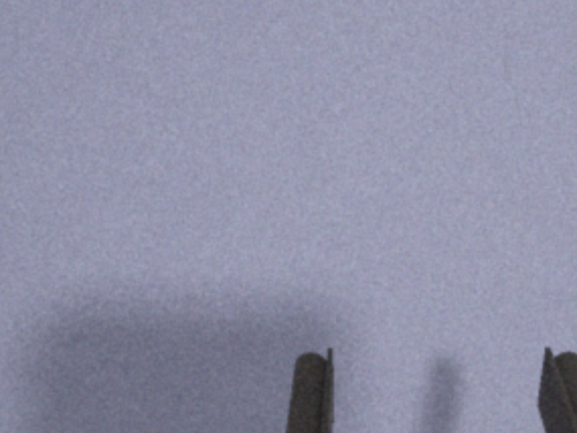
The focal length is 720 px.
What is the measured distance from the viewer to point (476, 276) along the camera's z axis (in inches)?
5.94

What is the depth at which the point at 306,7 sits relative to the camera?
0.17 metres

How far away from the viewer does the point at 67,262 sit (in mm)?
162

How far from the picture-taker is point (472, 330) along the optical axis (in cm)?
14.9

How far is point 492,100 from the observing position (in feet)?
0.51

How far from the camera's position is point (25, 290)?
0.16 metres

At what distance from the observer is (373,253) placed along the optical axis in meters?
0.15

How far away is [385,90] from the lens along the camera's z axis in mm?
160
